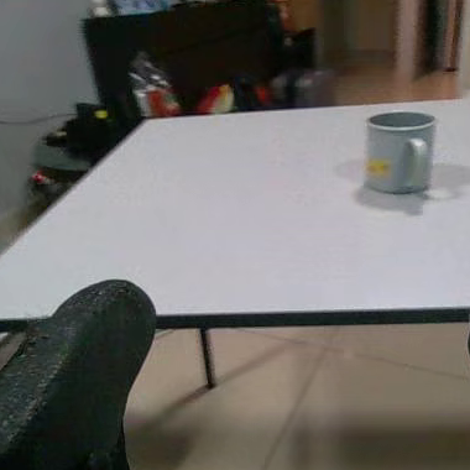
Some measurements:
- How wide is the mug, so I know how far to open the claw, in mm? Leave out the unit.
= 66
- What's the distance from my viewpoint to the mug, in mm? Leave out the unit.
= 499
